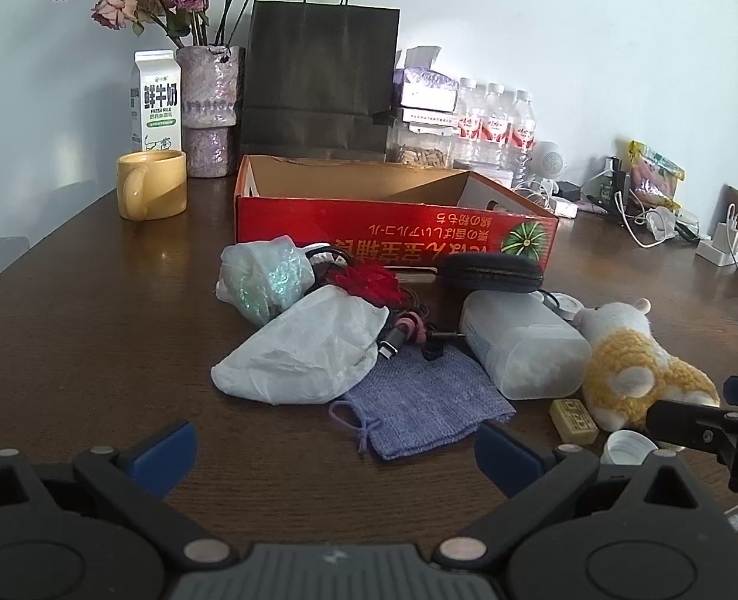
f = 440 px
Where along the depth axis is the tabletop at x=47, y=335, counting from the camera?
=> 10.3 in
What is the distance between the camera and the purple pouch at x=427, y=399?
=> 9.8 in
Give me the direct distance from point x=307, y=237 to the purple pouch at x=427, y=399.
=> 7.7 in
At what distance from the camera does point x=136, y=350 appear?
=> 10.5 in
